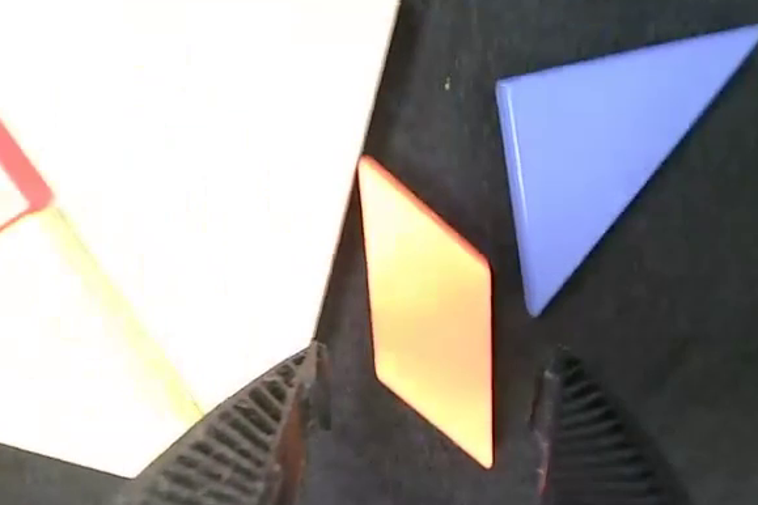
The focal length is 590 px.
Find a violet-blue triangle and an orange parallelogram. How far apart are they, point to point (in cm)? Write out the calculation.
Violet-blue triangle: pixel (593, 145), depth ≈ 11.4 cm
Orange parallelogram: pixel (430, 325), depth ≈ 13.3 cm
Offset in the image plane ≈ 4.6 cm
Depth offset = 13.3 − 11.4 = 1.9 cm
Straight-line distance = √(offset in the image plane² + depth offset²) = √(4.6² + 1.9²) = 5.0 cm
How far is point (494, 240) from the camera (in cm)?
12.9
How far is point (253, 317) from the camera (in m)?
0.14
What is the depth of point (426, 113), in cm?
12.2
